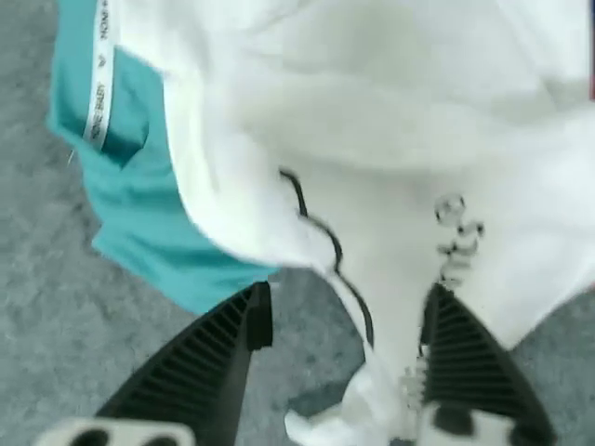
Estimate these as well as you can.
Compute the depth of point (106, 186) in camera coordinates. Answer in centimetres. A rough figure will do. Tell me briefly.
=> Approximately 20 centimeters.
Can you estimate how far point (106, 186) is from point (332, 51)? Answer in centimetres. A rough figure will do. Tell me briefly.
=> Just about 12 centimeters.
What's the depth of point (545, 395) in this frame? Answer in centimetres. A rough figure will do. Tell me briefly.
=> Approximately 25 centimeters.
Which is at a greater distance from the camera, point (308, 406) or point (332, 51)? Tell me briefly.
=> Point (308, 406).
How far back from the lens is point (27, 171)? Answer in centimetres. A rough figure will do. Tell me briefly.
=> Approximately 21 centimeters.
